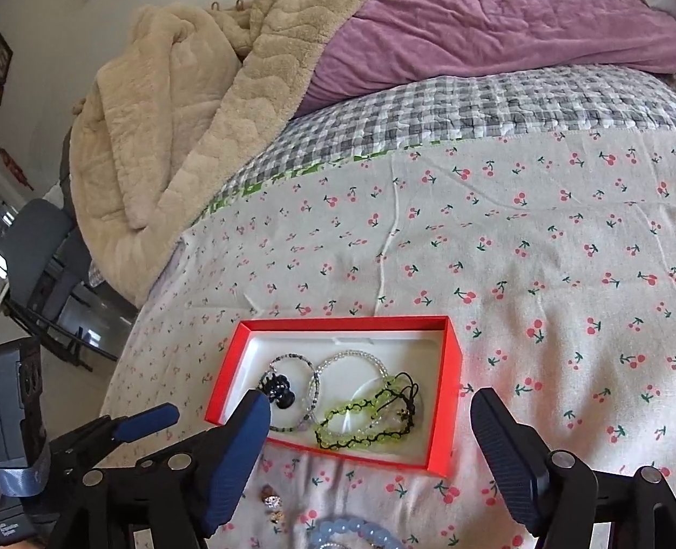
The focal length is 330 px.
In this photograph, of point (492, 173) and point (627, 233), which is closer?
point (627, 233)

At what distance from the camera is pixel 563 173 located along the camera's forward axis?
0.847ft

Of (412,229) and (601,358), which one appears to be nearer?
(601,358)

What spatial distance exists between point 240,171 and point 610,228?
542 mm

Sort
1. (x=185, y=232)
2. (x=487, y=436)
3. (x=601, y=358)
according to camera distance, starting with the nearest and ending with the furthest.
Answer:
(x=487, y=436) < (x=601, y=358) < (x=185, y=232)

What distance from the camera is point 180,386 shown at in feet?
1.15

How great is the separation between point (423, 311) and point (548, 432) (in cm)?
13.6

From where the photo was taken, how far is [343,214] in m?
0.38

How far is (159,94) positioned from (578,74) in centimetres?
81.1

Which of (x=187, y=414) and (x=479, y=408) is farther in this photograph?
(x=187, y=414)

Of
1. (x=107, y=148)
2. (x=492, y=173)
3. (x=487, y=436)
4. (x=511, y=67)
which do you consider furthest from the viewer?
(x=107, y=148)

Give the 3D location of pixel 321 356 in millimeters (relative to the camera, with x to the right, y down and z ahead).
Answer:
(-12, 59, 238)

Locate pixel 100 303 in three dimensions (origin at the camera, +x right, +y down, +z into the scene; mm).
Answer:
(-1974, 177, 2239)

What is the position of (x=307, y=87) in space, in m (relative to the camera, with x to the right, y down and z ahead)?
(-0.062, -0.339, 0.532)

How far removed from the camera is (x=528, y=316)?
0.687 feet

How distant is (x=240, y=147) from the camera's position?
56.6 centimetres

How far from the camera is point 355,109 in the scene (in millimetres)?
469

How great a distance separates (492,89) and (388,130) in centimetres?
16.0

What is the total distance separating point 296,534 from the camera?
0.19 metres

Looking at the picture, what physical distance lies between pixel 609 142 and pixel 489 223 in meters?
0.17

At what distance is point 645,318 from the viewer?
158 mm

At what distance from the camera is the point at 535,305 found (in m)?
0.21

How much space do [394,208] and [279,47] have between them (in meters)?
0.46
